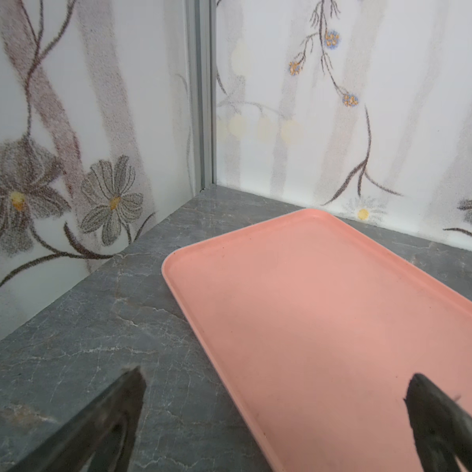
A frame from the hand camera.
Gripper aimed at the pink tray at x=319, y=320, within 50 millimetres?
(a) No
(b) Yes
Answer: (a) No
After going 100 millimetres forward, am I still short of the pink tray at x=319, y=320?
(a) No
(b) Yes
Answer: (b) Yes
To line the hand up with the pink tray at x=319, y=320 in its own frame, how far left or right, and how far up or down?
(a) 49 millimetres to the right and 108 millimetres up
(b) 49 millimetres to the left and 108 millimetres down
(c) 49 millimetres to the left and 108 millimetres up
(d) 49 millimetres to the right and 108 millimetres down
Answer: (d) 49 millimetres to the right and 108 millimetres down
